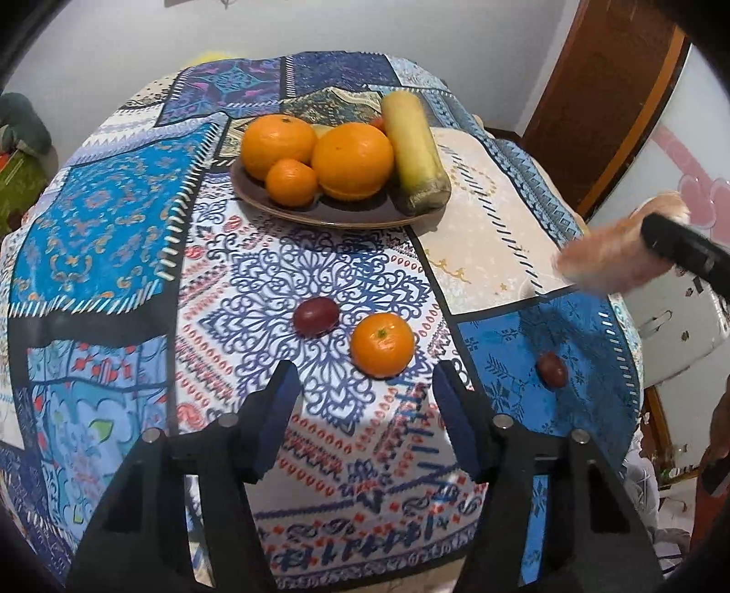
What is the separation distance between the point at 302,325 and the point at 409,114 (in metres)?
0.18

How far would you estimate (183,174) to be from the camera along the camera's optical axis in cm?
19.9

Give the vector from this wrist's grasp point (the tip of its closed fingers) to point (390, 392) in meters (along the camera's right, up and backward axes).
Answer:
(0.013, -0.019, -0.015)

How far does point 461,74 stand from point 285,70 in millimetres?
1393

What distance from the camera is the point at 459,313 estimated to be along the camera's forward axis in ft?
0.59

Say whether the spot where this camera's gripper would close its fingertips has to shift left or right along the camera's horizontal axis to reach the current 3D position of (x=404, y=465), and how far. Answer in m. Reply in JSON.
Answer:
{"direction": "right", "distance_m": 0.020}

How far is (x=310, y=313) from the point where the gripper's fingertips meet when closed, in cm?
4.4

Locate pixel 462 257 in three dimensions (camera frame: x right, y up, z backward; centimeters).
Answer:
(7.5, 2.8, -20.8)

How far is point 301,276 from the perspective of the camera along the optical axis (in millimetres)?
179

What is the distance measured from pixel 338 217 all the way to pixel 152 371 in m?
0.16

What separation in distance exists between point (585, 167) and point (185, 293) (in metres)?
2.06

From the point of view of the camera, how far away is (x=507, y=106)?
4.996 feet

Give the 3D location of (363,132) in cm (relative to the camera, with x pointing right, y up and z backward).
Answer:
(-0.2, 11.6, -17.9)

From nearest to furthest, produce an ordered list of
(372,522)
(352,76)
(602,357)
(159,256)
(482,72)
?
(372,522) → (159,256) → (602,357) → (352,76) → (482,72)

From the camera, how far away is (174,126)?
26.9 centimetres

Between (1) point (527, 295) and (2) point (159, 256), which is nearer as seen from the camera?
(2) point (159, 256)

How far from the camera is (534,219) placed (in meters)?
0.26

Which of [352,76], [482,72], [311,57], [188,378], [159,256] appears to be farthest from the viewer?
[482,72]

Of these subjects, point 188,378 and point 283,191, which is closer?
point 188,378

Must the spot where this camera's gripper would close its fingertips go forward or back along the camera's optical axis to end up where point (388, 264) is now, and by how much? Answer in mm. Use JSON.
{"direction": "forward", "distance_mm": 62}

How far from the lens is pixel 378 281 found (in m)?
0.18

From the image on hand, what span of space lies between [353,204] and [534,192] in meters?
0.24

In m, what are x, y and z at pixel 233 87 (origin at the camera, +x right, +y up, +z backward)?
(-0.222, 0.346, -0.336)

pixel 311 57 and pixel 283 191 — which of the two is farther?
pixel 311 57

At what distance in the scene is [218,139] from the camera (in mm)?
263

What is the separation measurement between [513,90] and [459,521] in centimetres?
223.6

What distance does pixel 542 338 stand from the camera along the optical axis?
0.18 meters
